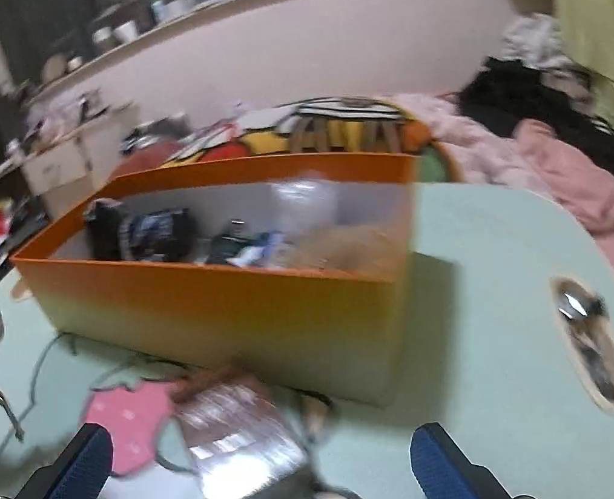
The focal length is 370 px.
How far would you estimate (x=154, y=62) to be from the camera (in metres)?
1.266

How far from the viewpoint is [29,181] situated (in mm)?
1290

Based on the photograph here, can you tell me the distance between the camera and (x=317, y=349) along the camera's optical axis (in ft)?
0.456

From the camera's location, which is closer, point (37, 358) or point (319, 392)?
point (319, 392)

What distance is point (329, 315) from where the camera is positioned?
12.8 centimetres

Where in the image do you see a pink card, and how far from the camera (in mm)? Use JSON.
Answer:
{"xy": [128, 424], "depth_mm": 151}

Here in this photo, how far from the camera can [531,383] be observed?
142 mm

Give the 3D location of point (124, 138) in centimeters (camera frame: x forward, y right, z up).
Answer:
(137.5, -72.7, 48.9)

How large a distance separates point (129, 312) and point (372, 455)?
13.4cm

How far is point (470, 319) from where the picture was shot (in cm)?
18.4

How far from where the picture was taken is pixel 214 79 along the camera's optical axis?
1300 mm

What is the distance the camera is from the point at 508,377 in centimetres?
14.7

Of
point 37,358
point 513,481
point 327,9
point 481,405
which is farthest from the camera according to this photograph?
point 327,9

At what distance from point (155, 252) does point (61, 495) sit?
205mm

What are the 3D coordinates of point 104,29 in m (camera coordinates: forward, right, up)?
(1.307, -0.847, 1.054)

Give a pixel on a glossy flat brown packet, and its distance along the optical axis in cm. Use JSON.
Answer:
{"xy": [243, 442], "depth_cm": 11.9}

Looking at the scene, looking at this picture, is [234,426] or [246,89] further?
[246,89]

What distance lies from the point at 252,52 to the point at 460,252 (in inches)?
50.34

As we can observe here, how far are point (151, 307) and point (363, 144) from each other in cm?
26.4
